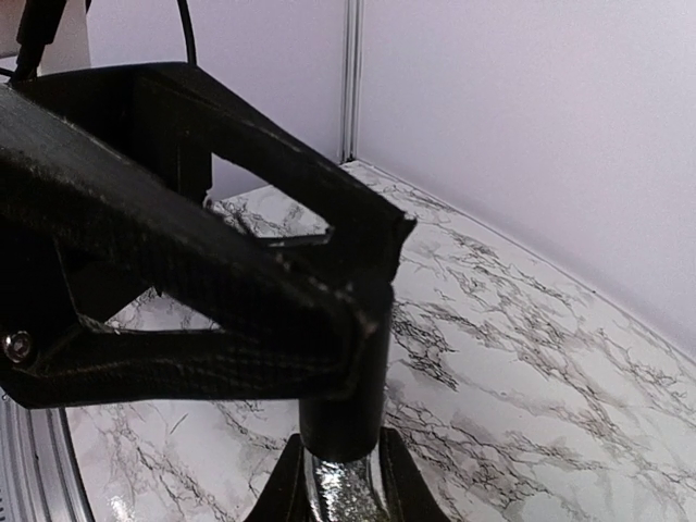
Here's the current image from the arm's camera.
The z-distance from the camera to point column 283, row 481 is 7 cm.
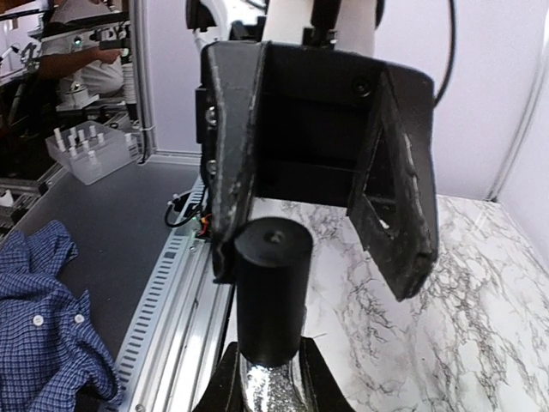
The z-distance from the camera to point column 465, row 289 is 44 cm.
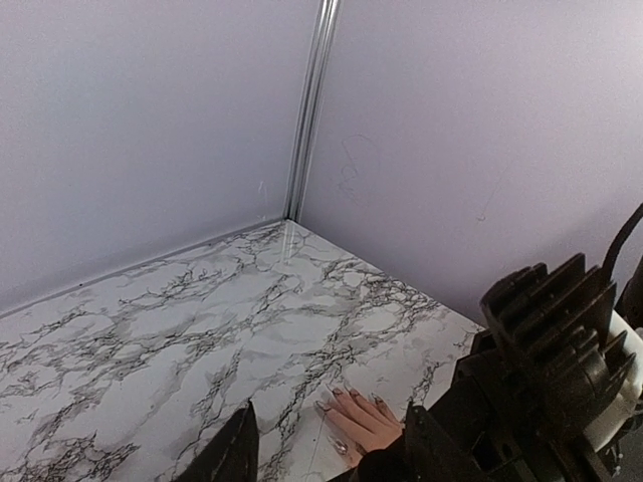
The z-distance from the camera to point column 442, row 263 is 67 cm.
